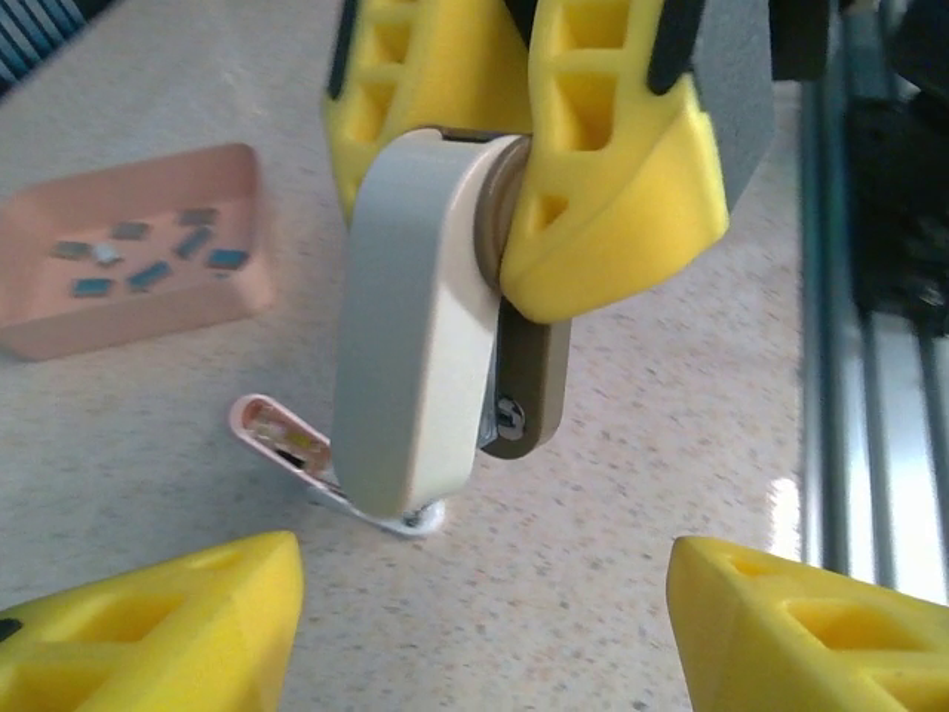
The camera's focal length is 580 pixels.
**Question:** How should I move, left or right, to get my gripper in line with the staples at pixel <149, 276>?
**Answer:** left

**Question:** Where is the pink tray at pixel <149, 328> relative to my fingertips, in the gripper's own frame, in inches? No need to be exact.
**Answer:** left 8 inches, down 3 inches and forward 10 inches

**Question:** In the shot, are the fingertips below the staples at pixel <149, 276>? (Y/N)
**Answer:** Y

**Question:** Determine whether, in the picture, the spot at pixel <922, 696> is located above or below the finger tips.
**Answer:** below

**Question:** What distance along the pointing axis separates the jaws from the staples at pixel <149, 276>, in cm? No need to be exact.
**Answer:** roughly 30 centimeters

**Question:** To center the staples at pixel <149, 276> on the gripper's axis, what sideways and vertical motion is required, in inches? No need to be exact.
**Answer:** left 9 inches and down 2 inches

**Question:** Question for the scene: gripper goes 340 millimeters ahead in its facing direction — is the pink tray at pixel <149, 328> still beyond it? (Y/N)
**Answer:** N

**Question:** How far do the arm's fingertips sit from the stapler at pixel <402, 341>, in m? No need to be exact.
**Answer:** roughly 0.04 meters

